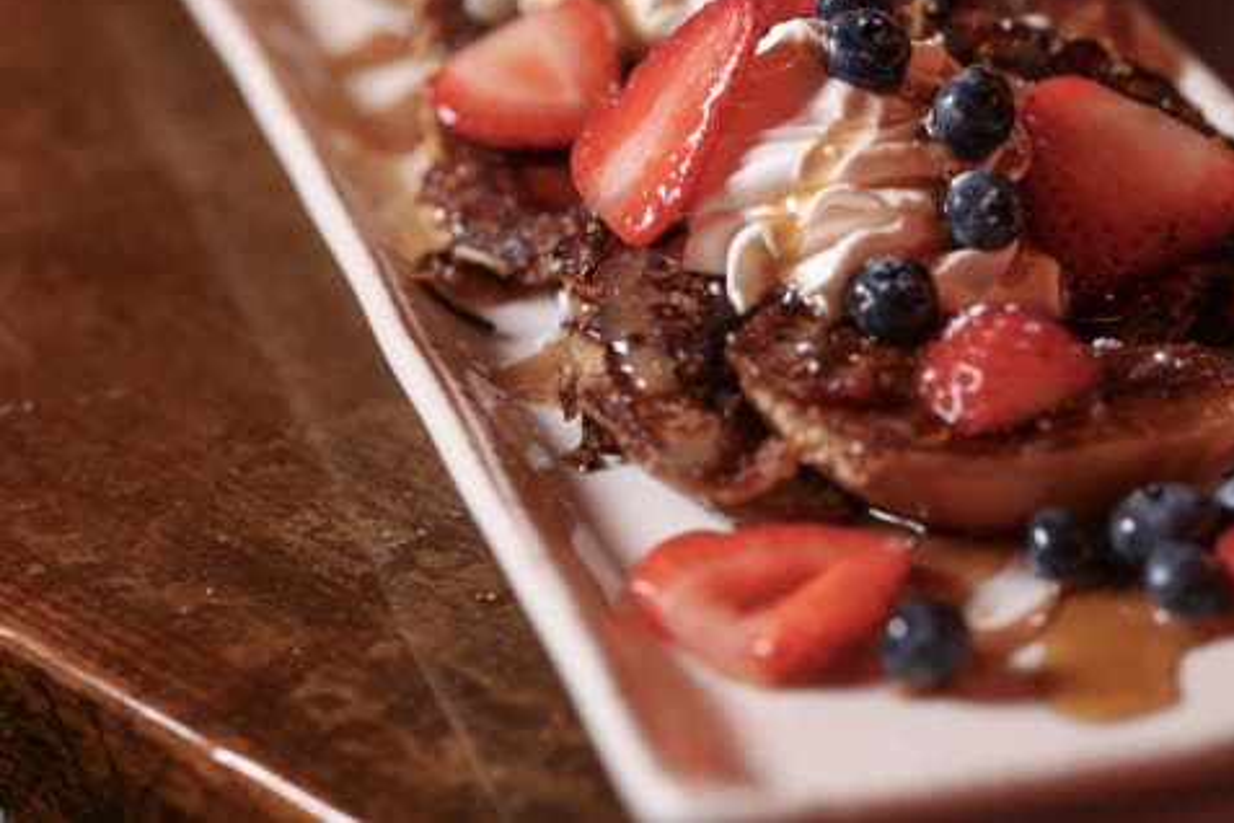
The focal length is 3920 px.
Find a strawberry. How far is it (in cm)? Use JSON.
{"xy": [772, 593], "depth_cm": 46.1}
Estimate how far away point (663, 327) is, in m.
0.496
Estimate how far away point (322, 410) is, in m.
0.535
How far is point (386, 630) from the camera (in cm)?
48.6
